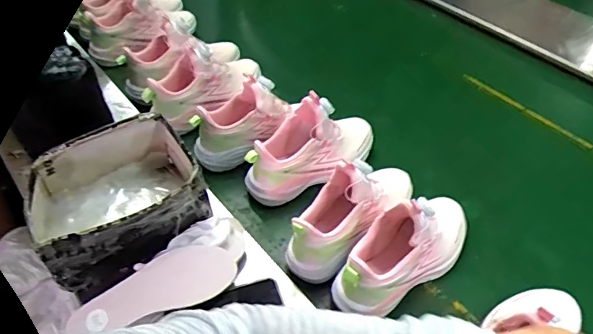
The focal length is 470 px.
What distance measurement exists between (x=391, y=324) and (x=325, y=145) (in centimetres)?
38.5

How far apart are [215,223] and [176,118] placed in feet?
0.87

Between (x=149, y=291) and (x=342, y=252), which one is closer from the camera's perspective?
(x=149, y=291)

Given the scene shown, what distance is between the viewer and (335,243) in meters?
0.64

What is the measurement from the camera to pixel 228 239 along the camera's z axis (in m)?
0.65

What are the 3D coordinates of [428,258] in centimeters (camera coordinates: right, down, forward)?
(17.6, 12.2, 63.3)

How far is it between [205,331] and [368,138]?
1.678 feet

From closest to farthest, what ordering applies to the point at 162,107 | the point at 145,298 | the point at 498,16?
the point at 145,298, the point at 162,107, the point at 498,16

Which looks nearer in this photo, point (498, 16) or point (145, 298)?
point (145, 298)

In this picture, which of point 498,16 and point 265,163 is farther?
point 498,16

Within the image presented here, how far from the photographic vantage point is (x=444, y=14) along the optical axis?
45.36 inches

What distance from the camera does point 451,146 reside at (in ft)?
4.13

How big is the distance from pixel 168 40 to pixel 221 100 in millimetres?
169

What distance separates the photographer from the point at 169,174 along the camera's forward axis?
2.367ft

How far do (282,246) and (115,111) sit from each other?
423 mm

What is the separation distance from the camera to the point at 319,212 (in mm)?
690

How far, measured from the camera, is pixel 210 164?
0.81 metres

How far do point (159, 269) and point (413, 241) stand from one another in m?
0.32

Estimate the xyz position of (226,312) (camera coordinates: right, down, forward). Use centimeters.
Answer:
(-6.3, 13.1, 42.6)

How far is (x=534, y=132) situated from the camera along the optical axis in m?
1.06

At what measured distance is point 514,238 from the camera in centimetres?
73.7

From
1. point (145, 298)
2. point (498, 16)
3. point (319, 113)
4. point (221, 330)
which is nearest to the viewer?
point (221, 330)

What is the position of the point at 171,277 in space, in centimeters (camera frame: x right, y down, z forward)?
(-15.9, 14.0, 60.1)
